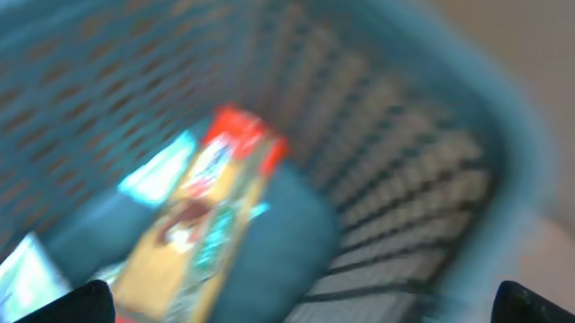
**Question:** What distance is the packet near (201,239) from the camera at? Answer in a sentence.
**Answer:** The z-distance from the camera to the packet near (201,239) is 38.5 cm.

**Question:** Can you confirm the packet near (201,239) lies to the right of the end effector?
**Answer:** No.

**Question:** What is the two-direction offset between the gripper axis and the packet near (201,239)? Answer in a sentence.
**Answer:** In the gripper frame, pointing the fingers straight at the packet near (201,239) calls for a shift of 9.6 cm to the left and 16.1 cm down.

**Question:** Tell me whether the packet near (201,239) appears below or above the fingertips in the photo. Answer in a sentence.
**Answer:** The packet near (201,239) appears above the fingertips in the photo.

